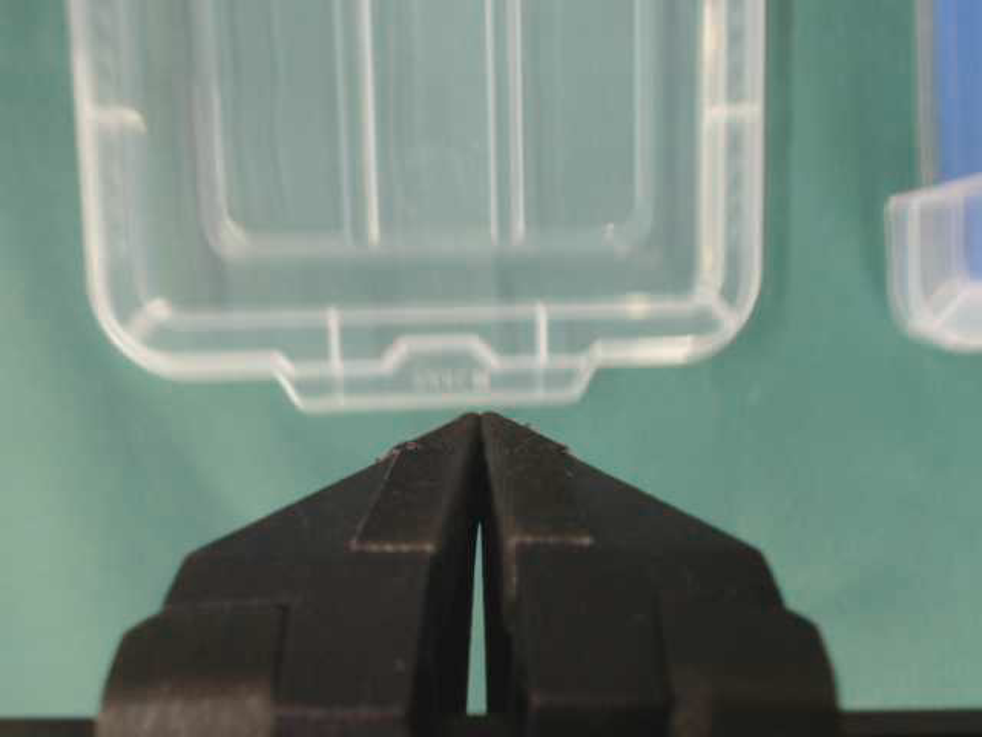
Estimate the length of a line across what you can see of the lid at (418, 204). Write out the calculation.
Physical span ~ 20.5 cm
Opposite edges: (85, 204), (760, 204)
Span in the image = 760 - 85 = 675 px
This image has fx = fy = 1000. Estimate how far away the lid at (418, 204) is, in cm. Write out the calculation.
Depth = focal length * physical span / span in the image = 1000 * 20.5 / 675 = 30.4 cm
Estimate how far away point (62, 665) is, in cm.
30.9
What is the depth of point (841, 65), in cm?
31.1
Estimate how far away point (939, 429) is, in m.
0.33
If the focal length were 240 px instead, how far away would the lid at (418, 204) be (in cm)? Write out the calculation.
Depth = focal length * physical span / span in the image = 240 * 20.5 / 675 = 7.3 cm
